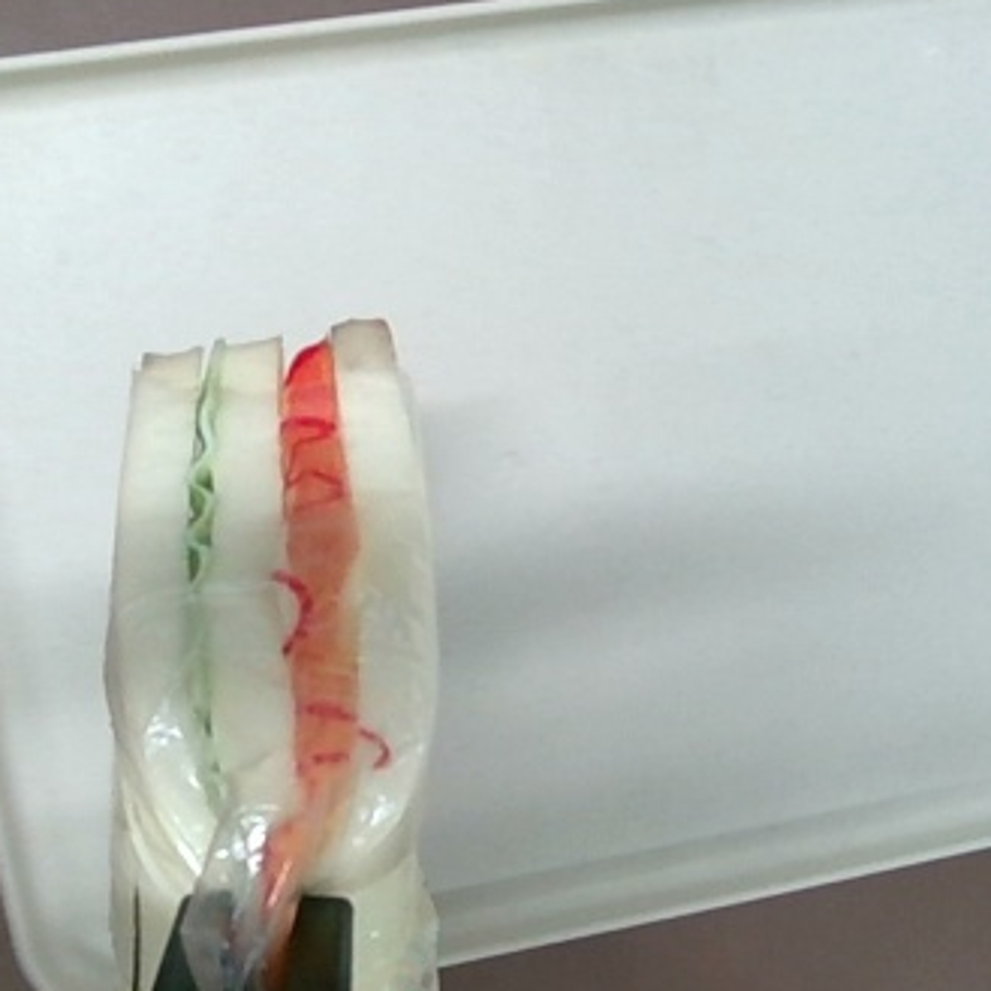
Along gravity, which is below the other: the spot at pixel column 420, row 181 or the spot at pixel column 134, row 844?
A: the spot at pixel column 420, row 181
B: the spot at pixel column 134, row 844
A
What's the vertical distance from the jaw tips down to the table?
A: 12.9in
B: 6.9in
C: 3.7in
B
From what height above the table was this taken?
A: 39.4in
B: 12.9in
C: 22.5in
B
